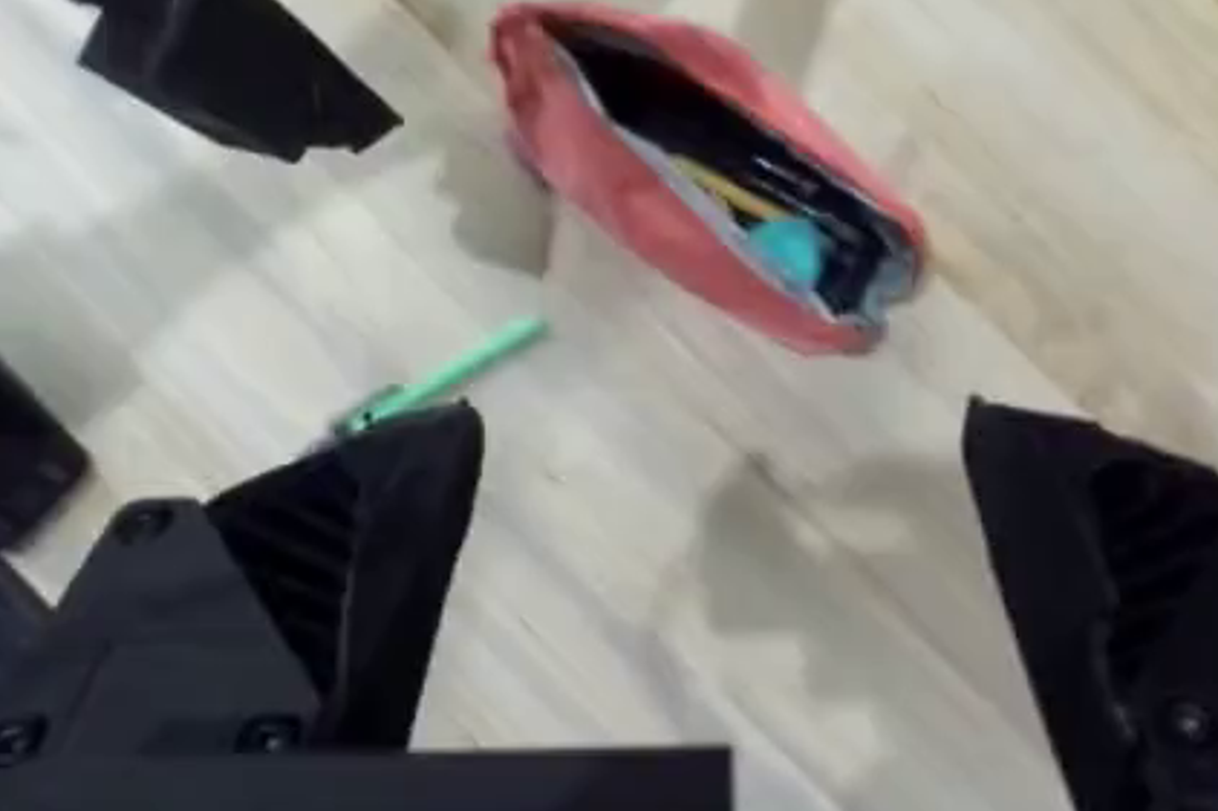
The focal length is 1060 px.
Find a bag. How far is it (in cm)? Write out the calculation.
Position in the image: (650, 96)
Endpoints: (509, 8), (885, 309)
Span in the image = √((885 - 509)² + (309 - 8)²) = 482 px
Real span ≈ 21.6 cm
Depth = focal length × real span / span in the image = 1060 × 21.6 / 482 = 47.5 cm
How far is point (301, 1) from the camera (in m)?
0.57
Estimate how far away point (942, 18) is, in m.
0.54
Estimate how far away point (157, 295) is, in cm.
56.4
